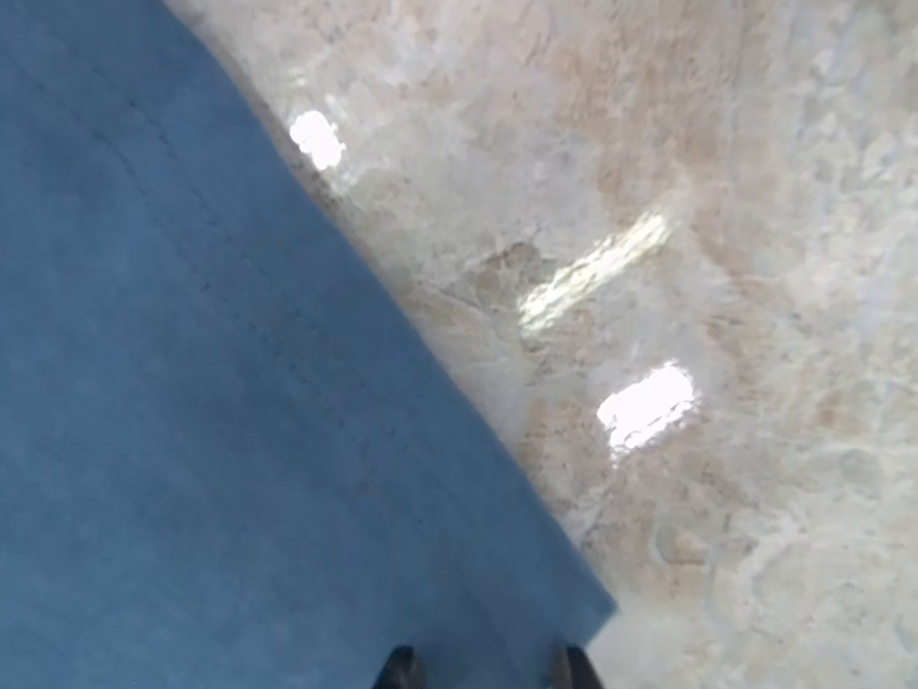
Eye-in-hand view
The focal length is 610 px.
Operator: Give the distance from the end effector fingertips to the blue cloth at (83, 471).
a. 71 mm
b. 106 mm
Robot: a.
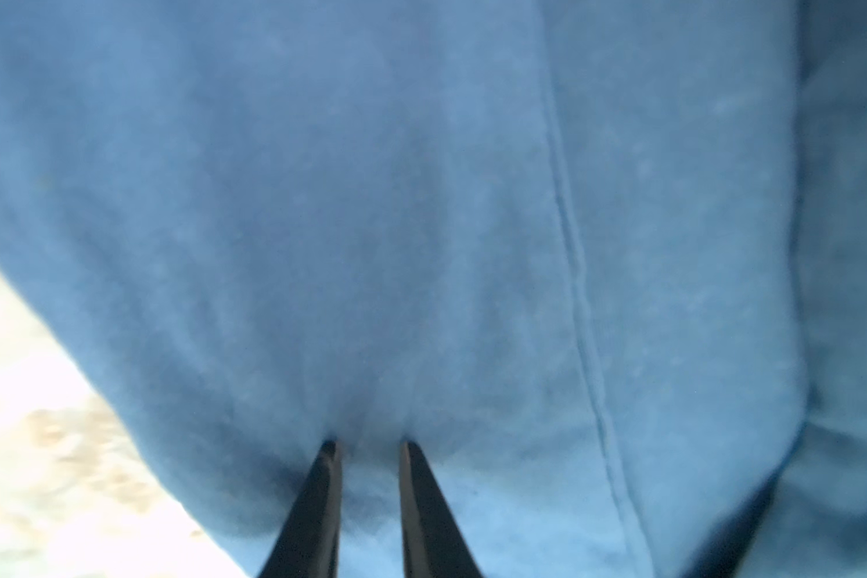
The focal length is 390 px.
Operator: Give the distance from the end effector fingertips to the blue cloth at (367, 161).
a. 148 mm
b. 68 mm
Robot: b.
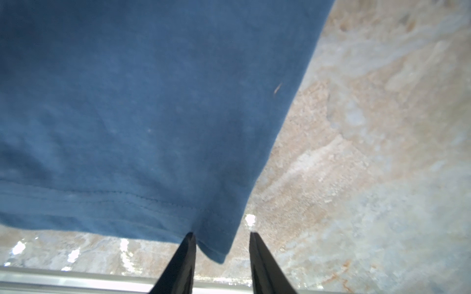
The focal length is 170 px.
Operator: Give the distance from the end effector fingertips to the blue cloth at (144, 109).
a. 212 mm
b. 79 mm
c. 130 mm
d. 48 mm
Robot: b.
